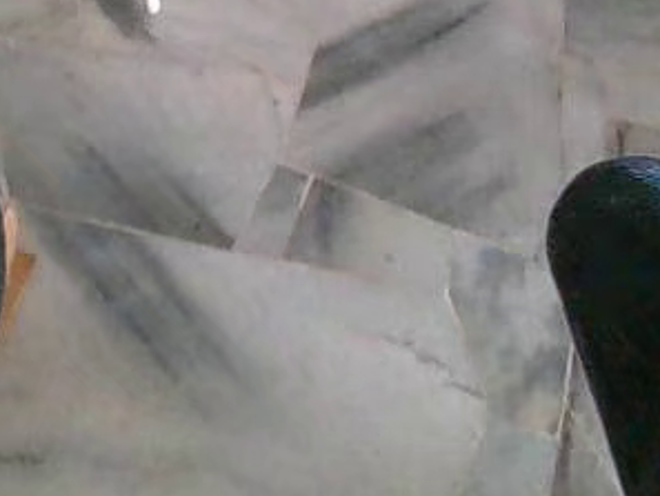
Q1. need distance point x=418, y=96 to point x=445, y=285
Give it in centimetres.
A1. ~28.4 cm

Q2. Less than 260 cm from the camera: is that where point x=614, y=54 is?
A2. yep

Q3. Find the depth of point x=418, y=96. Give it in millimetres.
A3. Approximately 1149 mm.

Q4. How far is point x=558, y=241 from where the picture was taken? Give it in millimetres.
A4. 105 mm or so.

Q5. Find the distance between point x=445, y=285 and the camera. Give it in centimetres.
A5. About 98.3 cm.

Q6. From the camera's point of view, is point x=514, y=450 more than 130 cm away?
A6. nope

